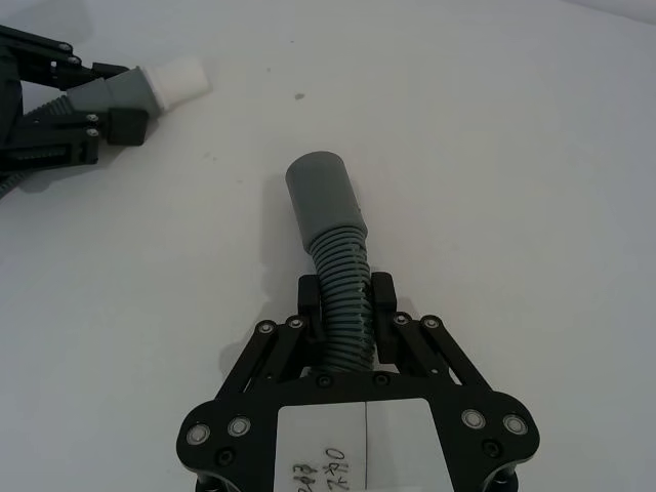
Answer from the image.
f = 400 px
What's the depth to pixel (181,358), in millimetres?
About 152 mm.

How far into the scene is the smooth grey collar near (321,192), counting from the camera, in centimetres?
About 16.8 cm.

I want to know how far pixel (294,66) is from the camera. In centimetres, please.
About 21.0 cm.

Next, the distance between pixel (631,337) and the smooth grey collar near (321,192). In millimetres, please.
About 134 mm.

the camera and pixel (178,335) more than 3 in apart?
Yes.

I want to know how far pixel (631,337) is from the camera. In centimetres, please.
About 15.3 cm.

